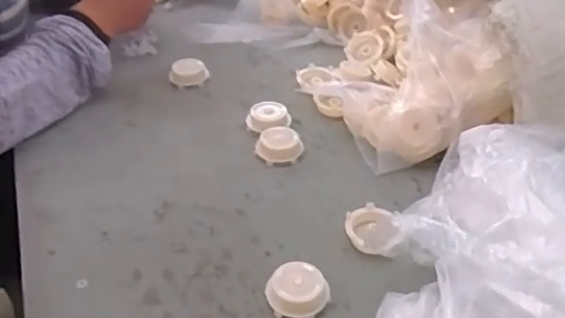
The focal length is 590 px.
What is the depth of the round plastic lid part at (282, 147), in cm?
67.9
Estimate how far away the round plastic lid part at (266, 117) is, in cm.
72.0
